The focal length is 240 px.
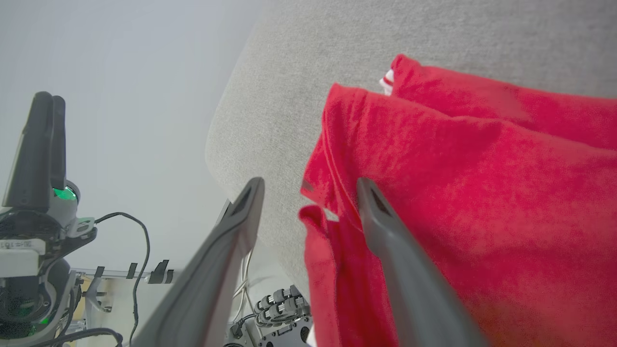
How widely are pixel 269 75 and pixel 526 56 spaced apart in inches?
10.23

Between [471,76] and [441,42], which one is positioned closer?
[471,76]

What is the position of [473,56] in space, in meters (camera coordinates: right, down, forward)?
(0.095, -0.066, 0.132)

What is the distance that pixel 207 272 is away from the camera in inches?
2.56

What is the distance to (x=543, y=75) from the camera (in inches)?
4.16

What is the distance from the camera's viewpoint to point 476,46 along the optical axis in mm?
132

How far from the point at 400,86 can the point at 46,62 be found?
0.678 metres

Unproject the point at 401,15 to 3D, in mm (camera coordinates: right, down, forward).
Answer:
(72, -120, 178)

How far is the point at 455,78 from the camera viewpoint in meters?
0.121

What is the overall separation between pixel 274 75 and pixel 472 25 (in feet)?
0.705

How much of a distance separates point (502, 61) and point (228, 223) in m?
0.156

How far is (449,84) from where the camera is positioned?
119 mm

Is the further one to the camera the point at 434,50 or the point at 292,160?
the point at 292,160

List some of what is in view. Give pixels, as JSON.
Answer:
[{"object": "red jersey", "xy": [481, 183]}]

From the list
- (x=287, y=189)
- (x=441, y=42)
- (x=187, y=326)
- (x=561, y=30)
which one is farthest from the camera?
(x=287, y=189)

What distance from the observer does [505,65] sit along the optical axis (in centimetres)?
11.9

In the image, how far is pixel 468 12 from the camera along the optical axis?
0.140m

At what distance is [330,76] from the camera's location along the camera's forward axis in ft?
0.711
